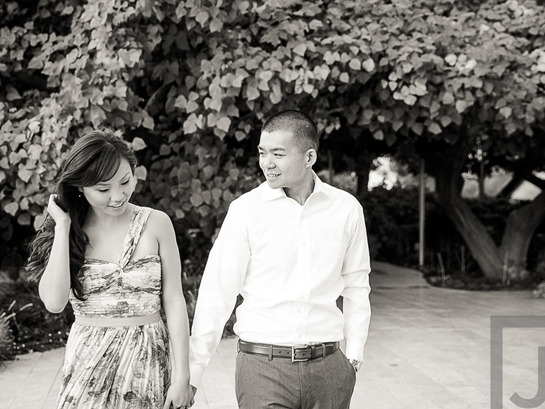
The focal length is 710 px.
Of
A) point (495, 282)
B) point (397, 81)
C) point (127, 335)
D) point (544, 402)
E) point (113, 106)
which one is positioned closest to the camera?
point (127, 335)

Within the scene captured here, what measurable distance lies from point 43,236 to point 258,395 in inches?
39.0

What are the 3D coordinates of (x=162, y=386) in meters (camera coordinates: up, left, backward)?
(-0.65, 0.40, -2.55)

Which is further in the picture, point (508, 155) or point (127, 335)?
point (508, 155)

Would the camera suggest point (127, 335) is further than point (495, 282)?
No

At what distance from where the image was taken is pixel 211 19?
22.7 feet

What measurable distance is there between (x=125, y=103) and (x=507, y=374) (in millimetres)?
4131

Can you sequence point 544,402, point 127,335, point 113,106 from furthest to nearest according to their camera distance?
1. point 113,106
2. point 544,402
3. point 127,335

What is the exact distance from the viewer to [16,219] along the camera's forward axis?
695cm

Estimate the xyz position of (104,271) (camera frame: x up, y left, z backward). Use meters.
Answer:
(-0.24, 0.60, -2.53)

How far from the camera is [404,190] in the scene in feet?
63.4

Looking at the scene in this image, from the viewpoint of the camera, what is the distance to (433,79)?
748 cm

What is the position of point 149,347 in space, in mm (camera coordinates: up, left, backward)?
(-509, 438, -2535)

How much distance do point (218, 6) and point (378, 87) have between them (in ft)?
6.67

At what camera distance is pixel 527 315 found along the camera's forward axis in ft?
29.6

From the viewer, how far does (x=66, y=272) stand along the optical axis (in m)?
2.42

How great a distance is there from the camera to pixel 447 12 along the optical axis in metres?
8.53

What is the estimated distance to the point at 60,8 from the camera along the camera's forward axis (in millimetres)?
7447

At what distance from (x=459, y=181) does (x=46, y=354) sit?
8520 millimetres

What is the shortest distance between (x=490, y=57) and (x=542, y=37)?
1067 millimetres

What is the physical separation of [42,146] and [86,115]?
0.49 meters

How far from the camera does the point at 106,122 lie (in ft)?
22.2
